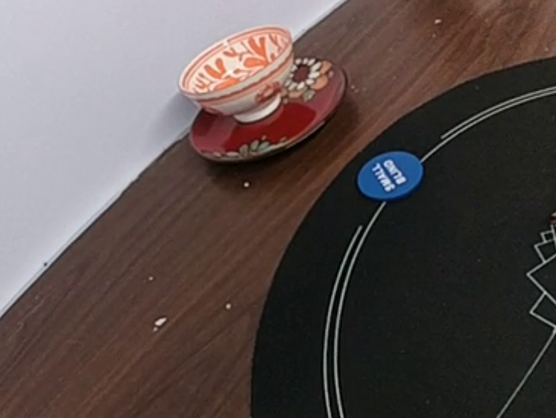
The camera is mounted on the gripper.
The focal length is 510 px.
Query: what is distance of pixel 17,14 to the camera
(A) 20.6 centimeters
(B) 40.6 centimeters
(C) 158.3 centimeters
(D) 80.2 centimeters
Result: B
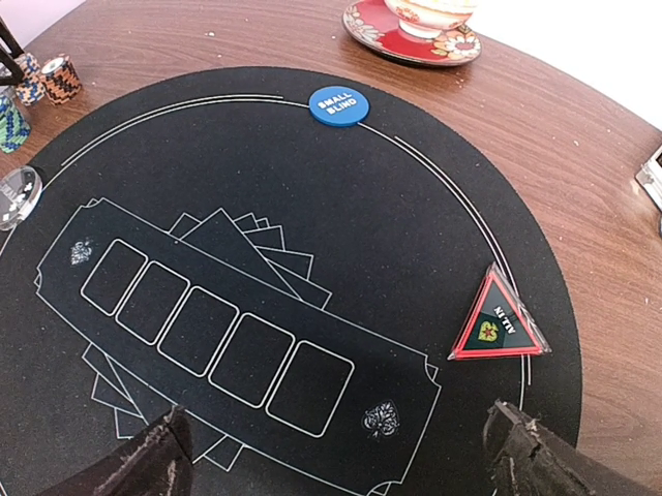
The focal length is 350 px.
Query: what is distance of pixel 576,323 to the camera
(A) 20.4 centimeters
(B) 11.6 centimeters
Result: A
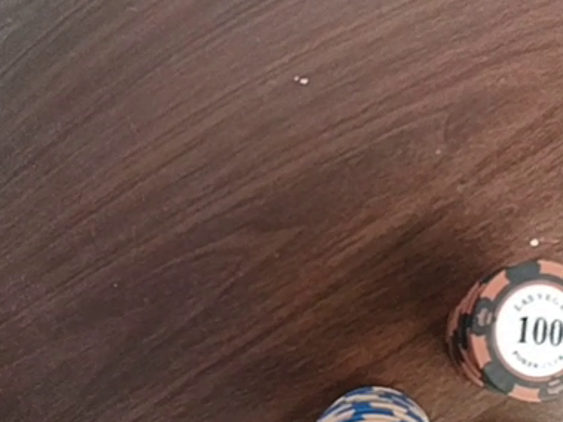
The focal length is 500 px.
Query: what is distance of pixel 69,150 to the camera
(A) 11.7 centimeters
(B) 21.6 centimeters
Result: B
